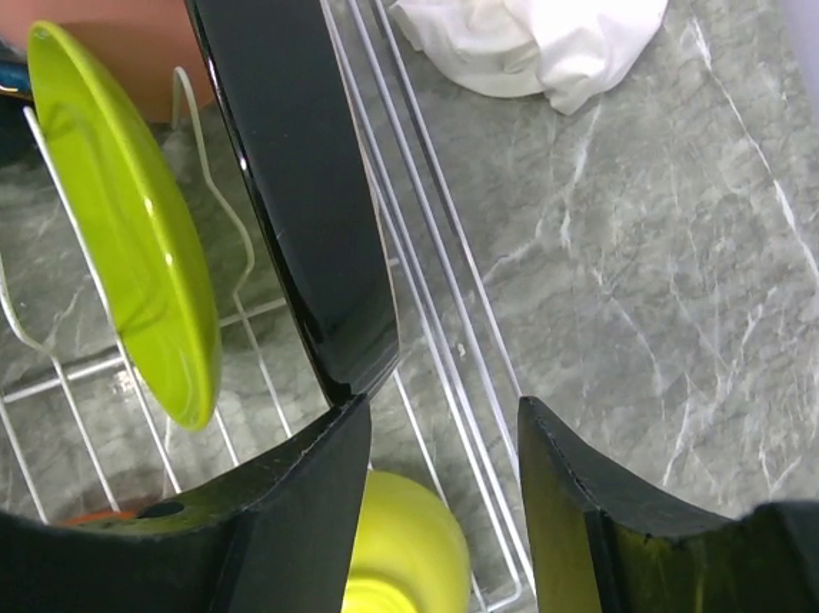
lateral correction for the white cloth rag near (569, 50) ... Right by 5.9 cm
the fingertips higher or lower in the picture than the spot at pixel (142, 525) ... Higher
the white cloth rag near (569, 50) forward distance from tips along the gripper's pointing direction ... 21.4 cm
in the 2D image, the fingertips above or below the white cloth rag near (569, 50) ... Below
